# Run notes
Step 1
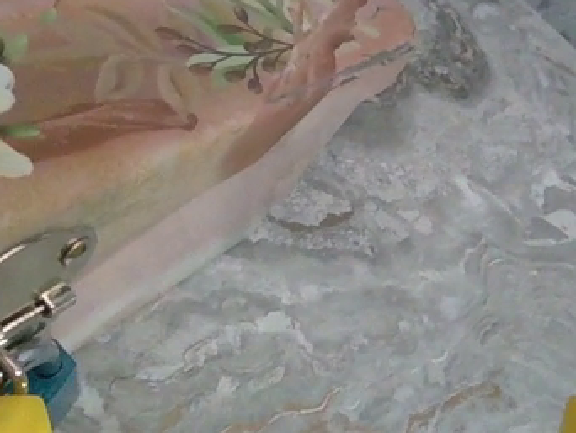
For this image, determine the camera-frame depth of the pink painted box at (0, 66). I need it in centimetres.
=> About 7.7 cm
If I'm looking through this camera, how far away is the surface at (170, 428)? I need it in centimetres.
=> About 15.9 cm
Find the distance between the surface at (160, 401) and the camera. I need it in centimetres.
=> About 16.2 cm
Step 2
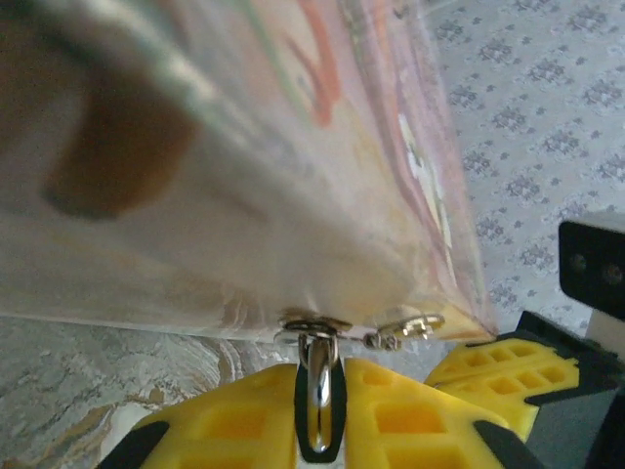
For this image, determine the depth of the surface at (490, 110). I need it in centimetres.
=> About 63.1 cm
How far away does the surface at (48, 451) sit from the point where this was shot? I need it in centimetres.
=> About 8.5 cm
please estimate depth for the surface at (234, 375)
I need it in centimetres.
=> About 14.8 cm
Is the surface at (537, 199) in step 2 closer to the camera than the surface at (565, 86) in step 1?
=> No
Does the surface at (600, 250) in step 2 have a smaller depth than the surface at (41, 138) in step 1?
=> No
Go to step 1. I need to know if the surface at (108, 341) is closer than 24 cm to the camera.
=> Yes
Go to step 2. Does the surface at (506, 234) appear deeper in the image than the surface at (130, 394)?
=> Yes
